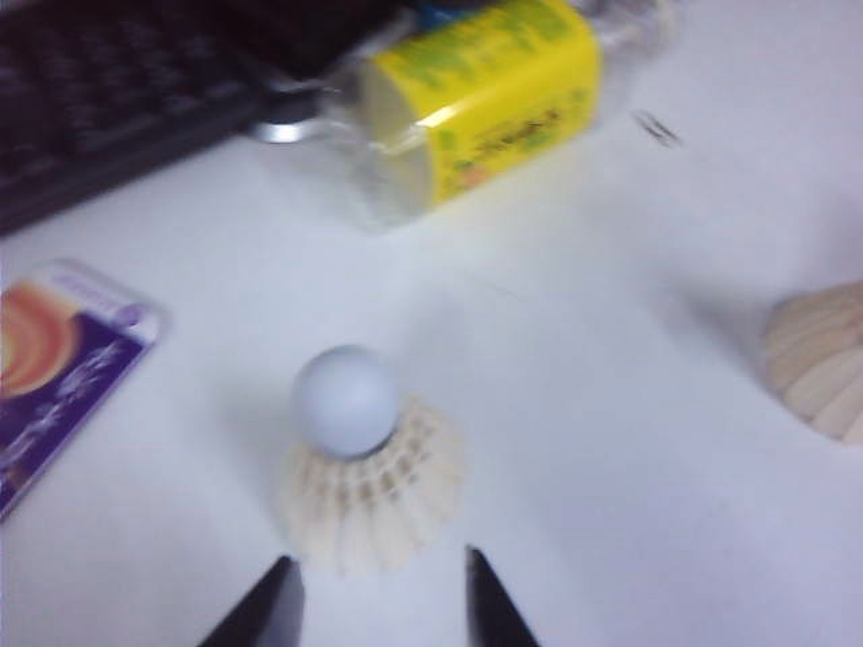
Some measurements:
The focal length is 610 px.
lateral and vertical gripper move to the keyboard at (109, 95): 14 cm left, then 4 cm up
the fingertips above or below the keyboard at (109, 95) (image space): below
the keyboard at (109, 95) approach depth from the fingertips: 22 cm
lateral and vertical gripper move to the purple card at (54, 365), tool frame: 14 cm left, then 5 cm down
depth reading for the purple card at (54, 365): 23 cm
